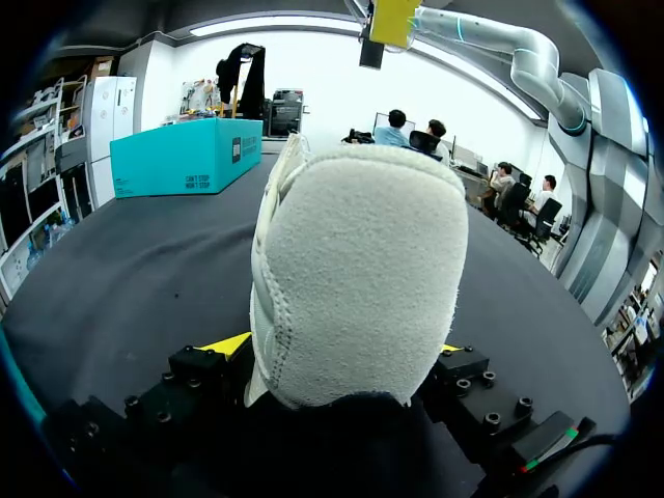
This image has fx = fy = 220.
Is the spot at pixel (300,410) nearer the camera than the spot at pixel (252,199) is? Answer: Yes.
How far is it from the spot at pixel (411,78) over to the spot at pixel (233,190), in cm? Tell me briefly. Answer: Around 343.5 centimetres, point to point.
camera to the spot at pixel (411,78) distance pls
(in cm) Tell me briefly. Answer: I'd estimate 230.0 centimetres.
Estimate the camera's range to the spot at pixel (233,190). (in cm) Tell me briefly. Answer: Depth: 37.3 centimetres.
I'd like to know how much farther the spot at pixel (483,267) is than the spot at pixel (365,352) from where the camera is. (in cm) Tell me briefly. Answer: by 19.9 centimetres
